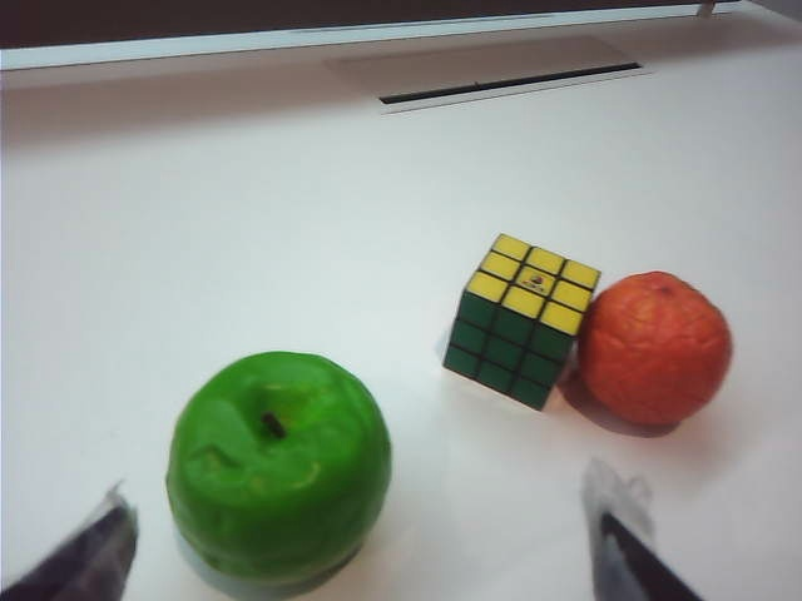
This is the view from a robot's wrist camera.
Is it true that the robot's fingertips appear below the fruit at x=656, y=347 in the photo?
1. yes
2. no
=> 1. yes
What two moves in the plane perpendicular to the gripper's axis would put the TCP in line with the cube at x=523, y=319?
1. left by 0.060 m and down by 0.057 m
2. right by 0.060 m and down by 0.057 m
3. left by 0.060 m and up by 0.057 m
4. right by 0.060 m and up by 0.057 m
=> 2. right by 0.060 m and down by 0.057 m
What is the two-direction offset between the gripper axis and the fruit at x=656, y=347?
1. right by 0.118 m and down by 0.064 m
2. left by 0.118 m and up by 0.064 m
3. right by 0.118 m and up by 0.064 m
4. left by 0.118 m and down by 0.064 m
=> 1. right by 0.118 m and down by 0.064 m
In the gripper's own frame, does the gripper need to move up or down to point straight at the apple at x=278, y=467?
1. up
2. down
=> 2. down
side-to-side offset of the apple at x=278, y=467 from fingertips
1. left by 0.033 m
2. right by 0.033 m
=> 1. left by 0.033 m
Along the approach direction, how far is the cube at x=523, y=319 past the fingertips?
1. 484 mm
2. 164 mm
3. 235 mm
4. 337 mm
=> 2. 164 mm
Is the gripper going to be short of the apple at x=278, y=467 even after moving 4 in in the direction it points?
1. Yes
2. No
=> 2. No
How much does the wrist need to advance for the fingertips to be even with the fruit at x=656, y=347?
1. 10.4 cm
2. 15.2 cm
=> 2. 15.2 cm
